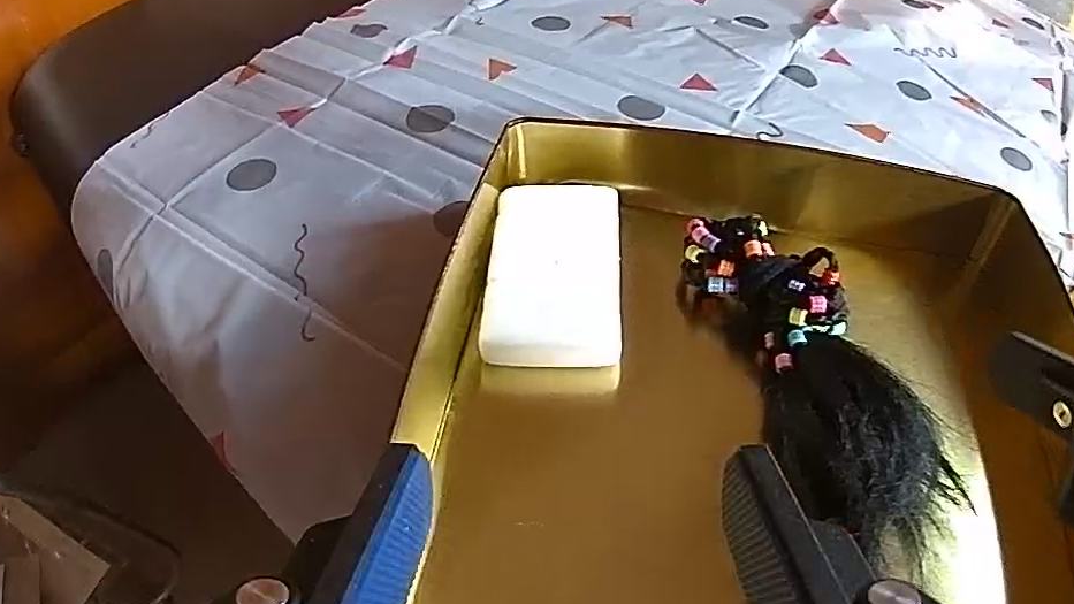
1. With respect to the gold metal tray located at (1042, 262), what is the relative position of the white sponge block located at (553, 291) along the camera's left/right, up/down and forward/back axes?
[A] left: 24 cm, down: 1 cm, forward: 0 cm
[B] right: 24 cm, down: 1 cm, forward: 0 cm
A
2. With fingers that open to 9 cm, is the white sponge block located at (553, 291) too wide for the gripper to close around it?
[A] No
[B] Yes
A
